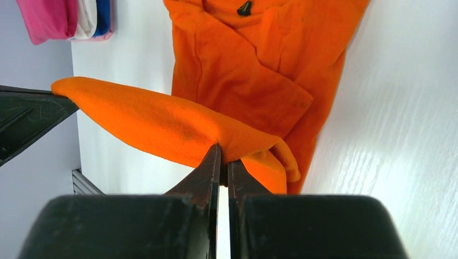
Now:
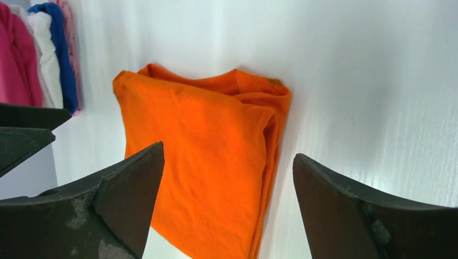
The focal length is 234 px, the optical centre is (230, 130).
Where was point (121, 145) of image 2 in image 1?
[157, 64]
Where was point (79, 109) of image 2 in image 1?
[111, 30]
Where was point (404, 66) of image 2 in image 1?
out of view
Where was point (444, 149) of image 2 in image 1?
out of view
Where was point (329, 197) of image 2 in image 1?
on the gripper
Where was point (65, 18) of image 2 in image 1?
out of view
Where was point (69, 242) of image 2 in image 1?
on the gripper
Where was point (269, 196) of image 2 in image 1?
[334, 95]
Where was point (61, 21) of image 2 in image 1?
out of view
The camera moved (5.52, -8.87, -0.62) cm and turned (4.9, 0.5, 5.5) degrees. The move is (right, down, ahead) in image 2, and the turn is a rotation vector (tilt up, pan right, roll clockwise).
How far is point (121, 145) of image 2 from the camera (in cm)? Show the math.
Same point in image 1: (157, 64)
Lens distortion: small
Corrected for the turn = (157, 64) rotated by (-4.9, -0.5, -5.5) degrees = (151, 92)
Shift in y = 92 - 145 = -53 px
Pixels from centre = 92 - 130 = -38 px
Depth = (focal length · move down - pixels from centre · move ahead) / shift = (234 · (-8.87) - (-38) · (-0.62)) / (-53) = (-2075.58 - 23.56) / (-53) = -2099.14 / (-53) = 39.6 cm
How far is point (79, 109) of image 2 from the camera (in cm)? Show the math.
Same point in image 1: (111, 30)
Lens distortion: small
Corrected for the turn = (111, 30) rotated by (-4.9, -0.5, -5.5) degrees = (104, 64)
Shift in y = 64 - 109 = -45 px
Pixels from centre = 64 - 130 = -66 px
Depth = (focal length · move down - pixels from centre · move ahead) / shift = (234 · (-8.87) - (-66) · (-0.62)) / (-45) = (-2075.58 - 40.92) / (-45) = -2116.5 / (-45) = 47.0 cm
